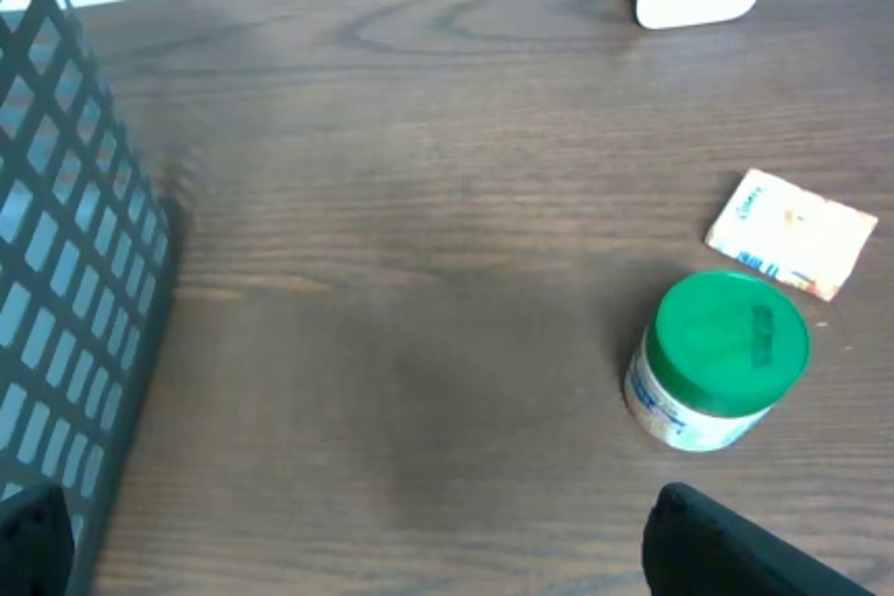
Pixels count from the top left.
Q: What is the longest measurement of the green-lidded jar? Tell me briefly.
A: 97 millimeters end to end.
Q: Compute the depth of the green-lidded jar in camera coordinates. Tell me briefly.
A: 303 millimeters or so.
